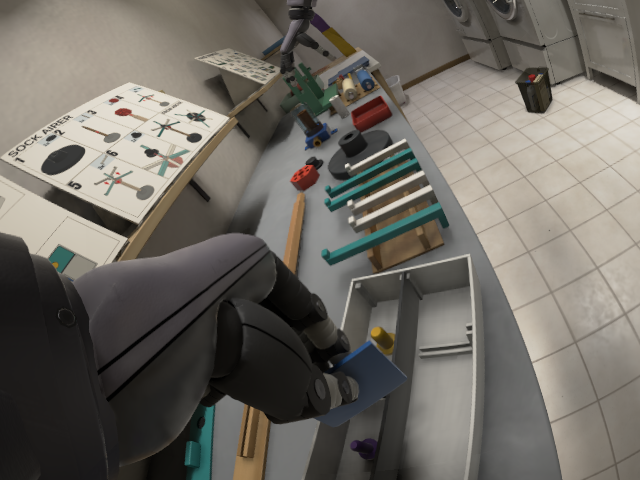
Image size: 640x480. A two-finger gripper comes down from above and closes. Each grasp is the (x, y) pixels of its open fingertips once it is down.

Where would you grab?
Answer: [[192, 478], [198, 434]]

